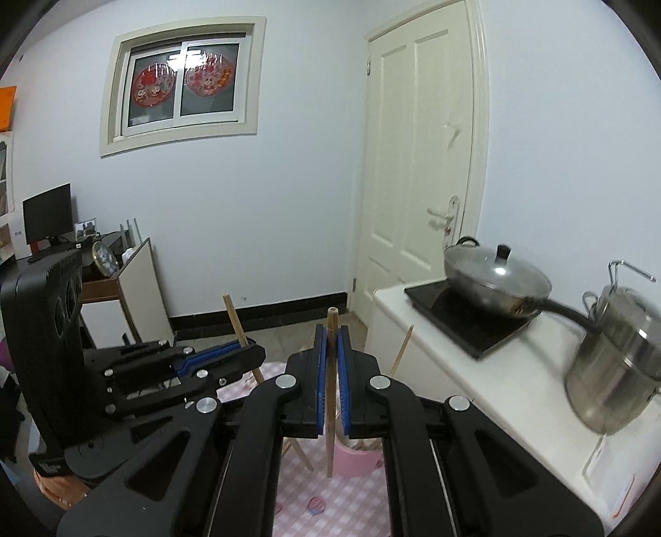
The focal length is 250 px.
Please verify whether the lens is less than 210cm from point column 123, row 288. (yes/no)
Yes
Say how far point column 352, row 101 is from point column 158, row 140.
Around 126cm
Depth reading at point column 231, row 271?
Around 161cm
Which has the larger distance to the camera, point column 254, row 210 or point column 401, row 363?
Point column 254, row 210
